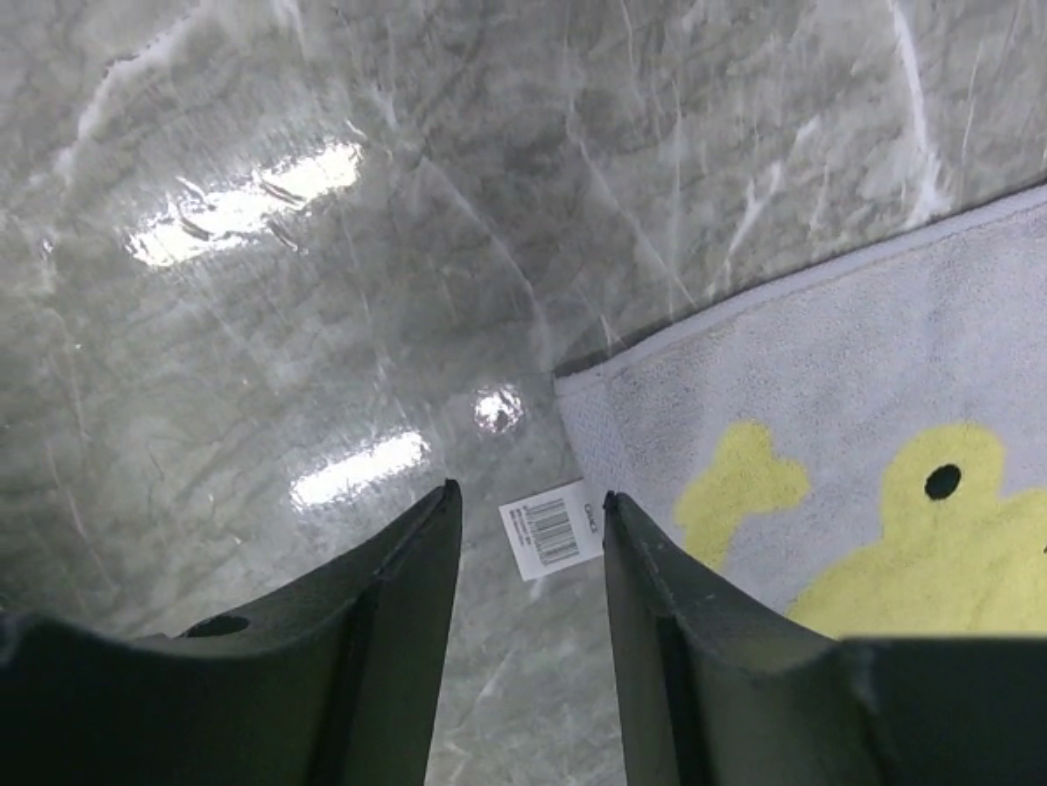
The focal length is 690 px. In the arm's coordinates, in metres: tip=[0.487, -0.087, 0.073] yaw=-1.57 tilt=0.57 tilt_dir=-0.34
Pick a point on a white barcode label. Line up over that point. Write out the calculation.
White barcode label: pixel (554, 533)
Where the gripper would land: (499, 417)
Error right in the picture: about 0.017 m
Error up in the picture: about -0.041 m
Picture right, in the arm's axes = (cos(yaw), sin(yaw)) = (cos(-1.57), sin(-1.57)) = (0.001, -1.000)
Picture up, in the arm's axes = (-sin(yaw), cos(yaw)) = (1.000, 0.001)
Move = error right * picture right + error up * picture up = 0.017 * (0.001, -1.000) + (-0.041) * (1.000, 0.001) = (-0.041, -0.017) m
Target = tip + move = (0.487, -0.087) + (-0.041, -0.017) = (0.446, -0.104) m
Distance to move = sqrt((-0.041)^2 + (-0.017)^2) = 0.044 m
Lined up already (within 0.02 m)? 0.044 >= 0.02, so no
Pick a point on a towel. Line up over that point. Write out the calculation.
Towel: pixel (878, 436)
Where the gripper would land: (499, 417)
Error right in the picture: about 0.129 m
Error up in the picture: about -0.015 m
Picture right, in the arm's axes = (cos(yaw), sin(yaw)) = (cos(-1.57), sin(-1.57)) = (0.001, -1.000)
Picture up, in the arm's axes = (-sin(yaw), cos(yaw)) = (1.000, 0.001)
Move = error right * picture right + error up * picture up = 0.129 * (0.001, -1.000) + (-0.015) * (1.000, 0.001) = (-0.015, -0.129) m
Target = tip + move = (0.487, -0.087) + (-0.015, -0.129) = (0.472, -0.216) m
Distance to move = sqrt((-0.015)^2 + (-0.129)^2) = 0.130 m
Lined up already (within 0.02 m)? 0.130 >= 0.02, so no
